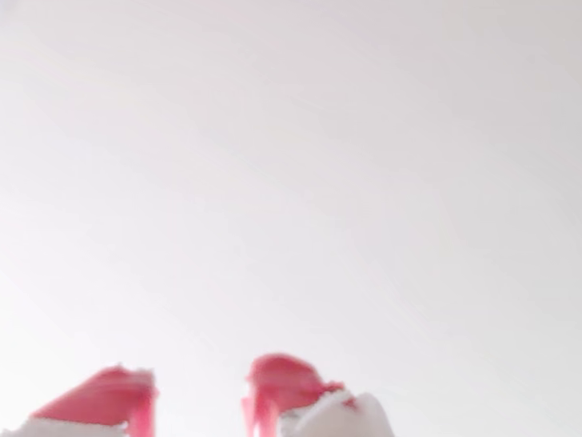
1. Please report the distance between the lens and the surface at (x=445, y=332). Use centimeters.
72.3 centimeters
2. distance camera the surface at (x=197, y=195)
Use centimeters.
70.1 centimeters
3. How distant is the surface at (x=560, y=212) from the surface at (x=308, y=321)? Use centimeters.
21.8 centimeters
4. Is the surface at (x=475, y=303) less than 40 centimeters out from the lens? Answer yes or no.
no
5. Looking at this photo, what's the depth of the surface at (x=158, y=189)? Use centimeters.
69.7 centimeters
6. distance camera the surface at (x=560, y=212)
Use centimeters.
74.5 centimeters
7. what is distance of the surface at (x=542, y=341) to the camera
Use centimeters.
73.6 centimeters
